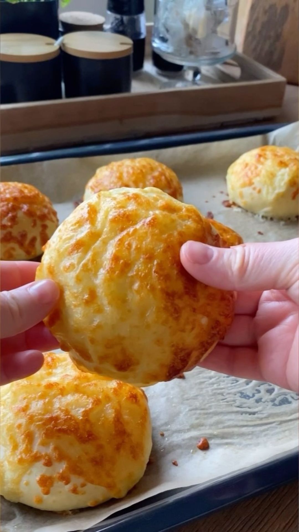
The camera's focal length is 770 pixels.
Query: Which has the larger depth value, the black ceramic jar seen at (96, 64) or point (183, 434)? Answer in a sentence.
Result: In this photo, of the black ceramic jar seen at (96, 64) and point (183, 434), the more distant one is the black ceramic jar seen at (96, 64).
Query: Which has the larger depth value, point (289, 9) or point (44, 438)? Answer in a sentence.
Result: In this photo, of point (289, 9) and point (44, 438), the more distant one is point (289, 9).
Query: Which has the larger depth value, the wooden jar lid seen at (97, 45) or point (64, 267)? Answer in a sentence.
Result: In this photo, of the wooden jar lid seen at (97, 45) and point (64, 267), the more distant one is the wooden jar lid seen at (97, 45).
